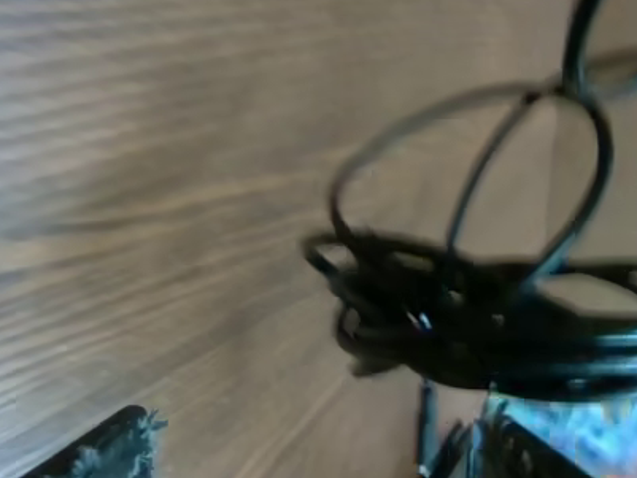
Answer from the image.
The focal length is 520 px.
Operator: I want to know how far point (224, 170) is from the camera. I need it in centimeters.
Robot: 25.1
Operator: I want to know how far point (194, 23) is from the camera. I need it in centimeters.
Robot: 22.5
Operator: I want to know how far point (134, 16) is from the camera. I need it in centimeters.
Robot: 20.1
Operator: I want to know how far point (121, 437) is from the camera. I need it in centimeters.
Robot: 8.1
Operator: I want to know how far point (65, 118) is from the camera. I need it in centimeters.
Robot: 18.4
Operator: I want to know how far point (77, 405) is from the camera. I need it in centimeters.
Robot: 20.3
